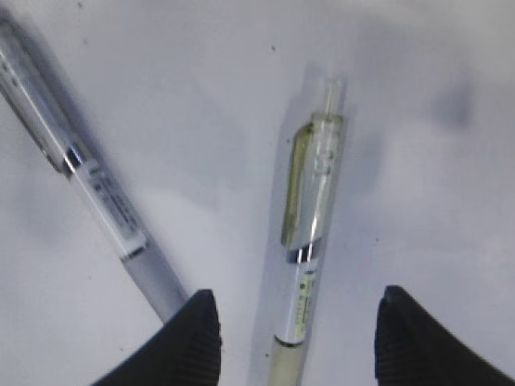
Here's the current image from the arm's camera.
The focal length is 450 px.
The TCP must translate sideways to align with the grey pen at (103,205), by 67 mm left.
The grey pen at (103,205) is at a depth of 162 mm.
